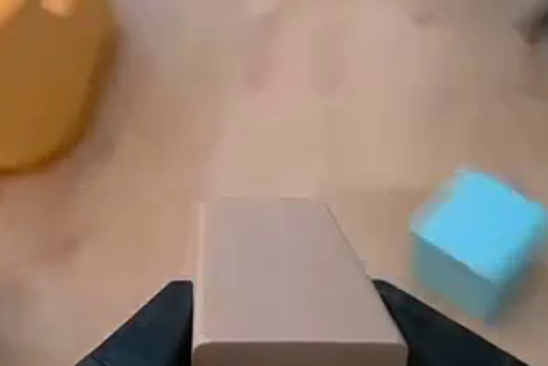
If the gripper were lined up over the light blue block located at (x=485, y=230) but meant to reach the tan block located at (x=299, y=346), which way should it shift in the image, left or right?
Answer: left
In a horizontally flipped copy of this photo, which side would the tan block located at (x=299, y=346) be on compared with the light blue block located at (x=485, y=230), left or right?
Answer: right
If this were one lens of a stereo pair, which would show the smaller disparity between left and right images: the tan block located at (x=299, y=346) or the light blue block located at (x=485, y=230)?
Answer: the light blue block
